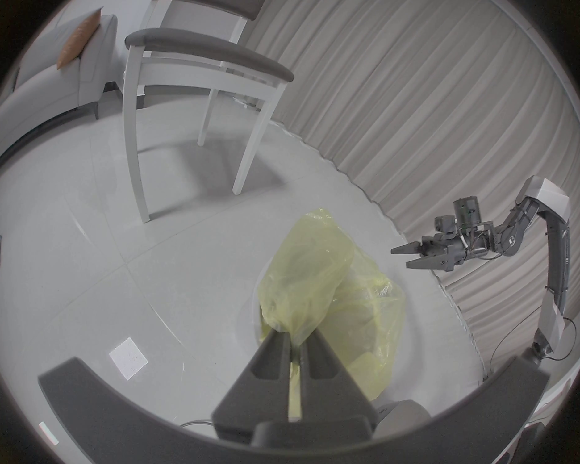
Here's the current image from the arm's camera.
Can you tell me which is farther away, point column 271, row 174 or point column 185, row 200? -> point column 271, row 174
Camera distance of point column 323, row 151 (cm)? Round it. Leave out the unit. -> 133
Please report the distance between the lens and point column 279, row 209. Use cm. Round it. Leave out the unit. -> 66
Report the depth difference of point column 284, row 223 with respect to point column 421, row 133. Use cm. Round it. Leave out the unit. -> -23
